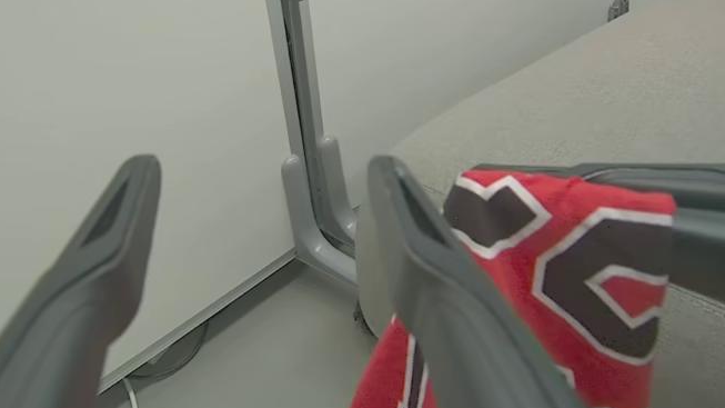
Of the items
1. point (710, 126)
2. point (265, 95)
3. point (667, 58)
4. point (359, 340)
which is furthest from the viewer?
point (359, 340)

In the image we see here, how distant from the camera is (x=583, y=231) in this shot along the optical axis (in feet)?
0.48

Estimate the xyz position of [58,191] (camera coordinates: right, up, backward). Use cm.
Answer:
(-34.4, 1.1, -57.9)

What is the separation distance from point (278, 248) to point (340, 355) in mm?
185

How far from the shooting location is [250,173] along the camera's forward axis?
2.564ft

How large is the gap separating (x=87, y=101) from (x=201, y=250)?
27.6 centimetres

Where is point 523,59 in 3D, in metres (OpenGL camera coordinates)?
(0.357, 0.324, -1.241)

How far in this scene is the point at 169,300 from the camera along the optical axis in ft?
2.46

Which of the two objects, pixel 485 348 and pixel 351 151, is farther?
pixel 351 151

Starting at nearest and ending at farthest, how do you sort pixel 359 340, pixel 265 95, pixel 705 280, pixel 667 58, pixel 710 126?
pixel 705 280
pixel 710 126
pixel 667 58
pixel 265 95
pixel 359 340

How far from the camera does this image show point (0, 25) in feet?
1.56

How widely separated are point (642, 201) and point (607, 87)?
536 millimetres

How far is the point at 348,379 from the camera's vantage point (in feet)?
2.57

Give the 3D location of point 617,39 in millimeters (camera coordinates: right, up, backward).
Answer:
(343, 223, -762)

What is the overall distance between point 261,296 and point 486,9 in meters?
0.70

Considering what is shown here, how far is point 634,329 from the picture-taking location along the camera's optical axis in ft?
0.50

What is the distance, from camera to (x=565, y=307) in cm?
15.4

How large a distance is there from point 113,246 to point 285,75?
725 millimetres

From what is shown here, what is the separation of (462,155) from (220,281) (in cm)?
42.7

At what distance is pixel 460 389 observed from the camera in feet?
0.25

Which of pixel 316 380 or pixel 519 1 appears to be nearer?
pixel 316 380

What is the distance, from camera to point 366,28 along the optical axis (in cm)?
85.7

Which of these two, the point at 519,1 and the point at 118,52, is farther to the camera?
the point at 519,1
